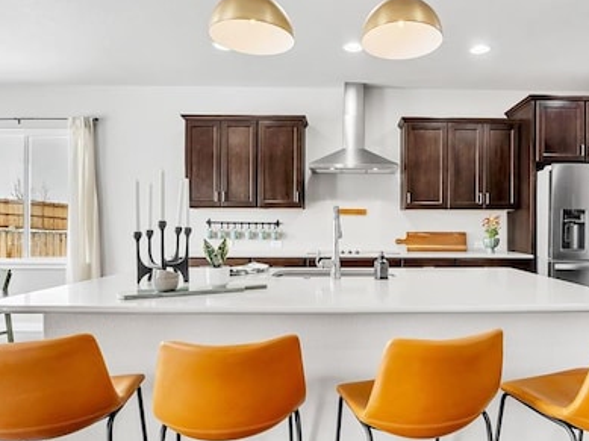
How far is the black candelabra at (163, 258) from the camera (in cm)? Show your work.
Endpoints: (184, 226), (184, 283)
Actual size ~ 25.2 cm
Apparent size = 283 - 226 = 57 px
Focal length ~ 490 px
Depth = focal length * actual size / apparent size = 490 * 25.2 / 57 = 216.6 cm
